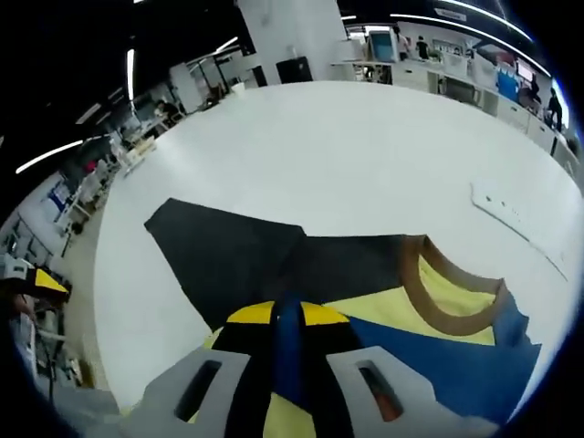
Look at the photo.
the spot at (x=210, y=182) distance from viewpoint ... 0.356 m
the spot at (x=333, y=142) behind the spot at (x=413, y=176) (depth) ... 0.103 m
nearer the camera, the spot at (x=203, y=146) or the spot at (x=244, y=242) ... the spot at (x=244, y=242)
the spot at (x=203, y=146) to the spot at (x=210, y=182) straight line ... 0.247 m
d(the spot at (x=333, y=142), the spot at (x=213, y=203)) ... 0.239 m
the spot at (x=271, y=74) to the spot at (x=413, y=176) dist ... 3.082 m
